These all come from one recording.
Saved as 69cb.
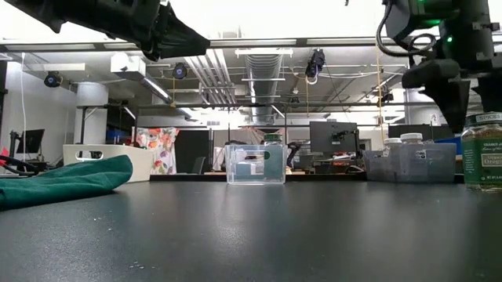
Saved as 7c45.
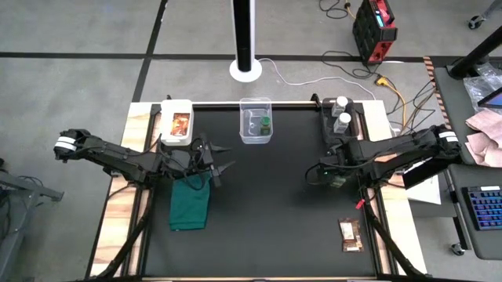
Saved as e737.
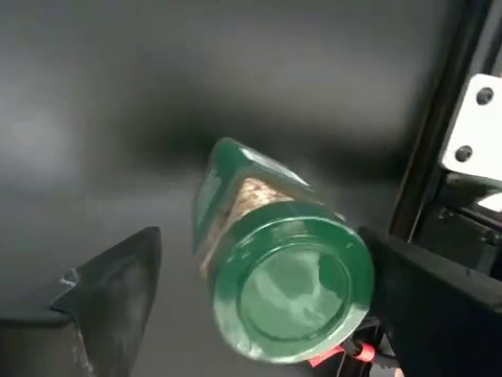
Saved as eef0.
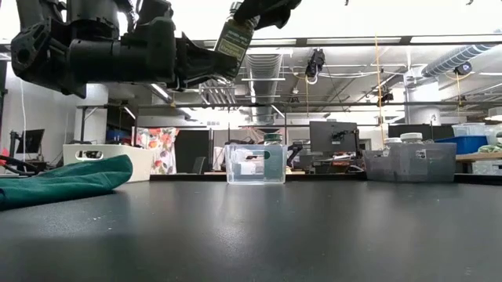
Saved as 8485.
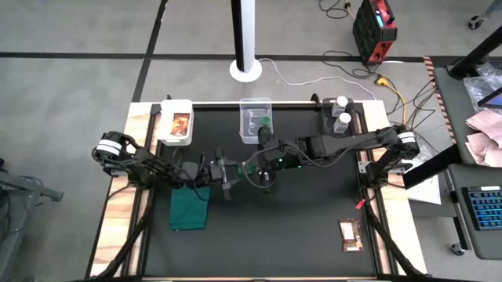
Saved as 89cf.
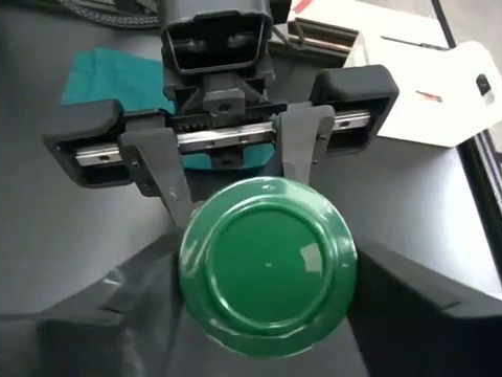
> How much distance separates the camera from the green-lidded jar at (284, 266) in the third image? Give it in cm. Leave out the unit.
8.8
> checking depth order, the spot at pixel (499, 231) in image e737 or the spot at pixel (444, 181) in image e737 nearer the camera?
spot at pixel (499, 231) in image e737
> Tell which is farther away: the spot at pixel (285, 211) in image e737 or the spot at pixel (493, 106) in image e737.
spot at pixel (493, 106) in image e737
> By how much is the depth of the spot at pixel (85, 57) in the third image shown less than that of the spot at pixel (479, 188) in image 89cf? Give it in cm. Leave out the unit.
32.1
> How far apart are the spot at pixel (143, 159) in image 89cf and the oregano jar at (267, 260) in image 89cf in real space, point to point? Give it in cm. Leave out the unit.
10.8
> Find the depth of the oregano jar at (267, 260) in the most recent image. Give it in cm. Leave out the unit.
8.6
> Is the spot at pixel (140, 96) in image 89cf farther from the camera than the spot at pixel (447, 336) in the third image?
yes
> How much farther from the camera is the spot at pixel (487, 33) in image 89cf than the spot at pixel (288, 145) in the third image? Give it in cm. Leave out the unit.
226.6
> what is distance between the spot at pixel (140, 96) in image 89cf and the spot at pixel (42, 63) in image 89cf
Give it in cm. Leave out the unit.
13.6
